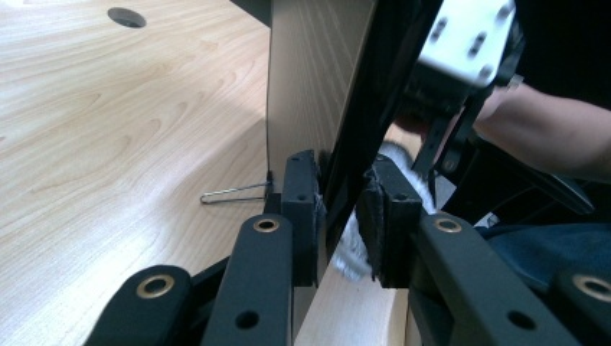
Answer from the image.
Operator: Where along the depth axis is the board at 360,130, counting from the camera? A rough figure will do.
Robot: About 8 cm
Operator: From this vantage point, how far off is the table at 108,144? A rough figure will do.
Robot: About 30 cm
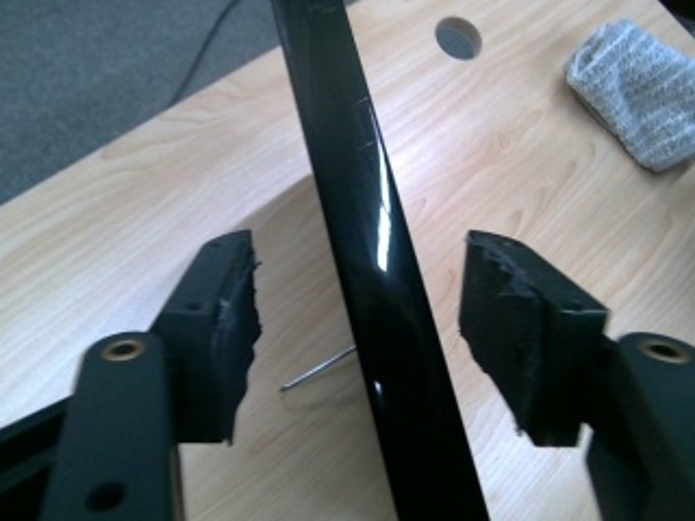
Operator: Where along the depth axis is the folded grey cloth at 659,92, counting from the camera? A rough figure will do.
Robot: About 44 cm
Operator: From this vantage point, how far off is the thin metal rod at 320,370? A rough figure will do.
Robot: About 35 cm
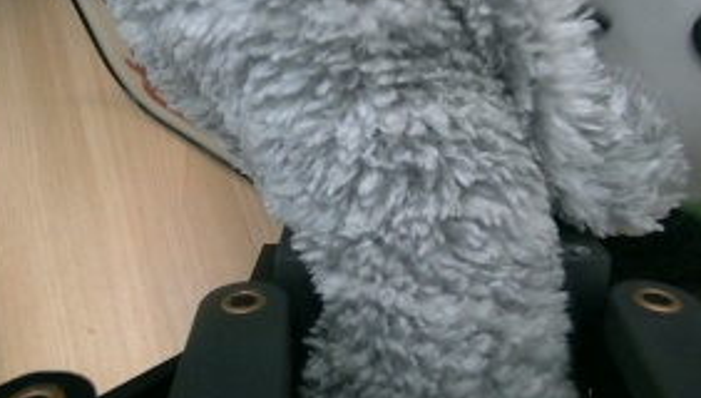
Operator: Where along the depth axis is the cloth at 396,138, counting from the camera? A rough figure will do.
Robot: About 7 cm
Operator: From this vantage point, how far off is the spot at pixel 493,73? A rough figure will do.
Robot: About 8 cm
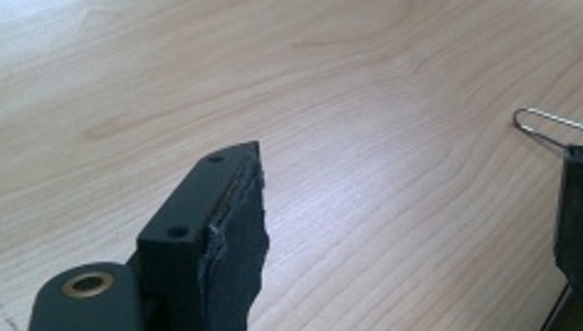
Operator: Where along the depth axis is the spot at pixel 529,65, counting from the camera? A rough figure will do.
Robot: About 33 cm
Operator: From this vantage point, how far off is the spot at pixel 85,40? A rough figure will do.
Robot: About 26 cm
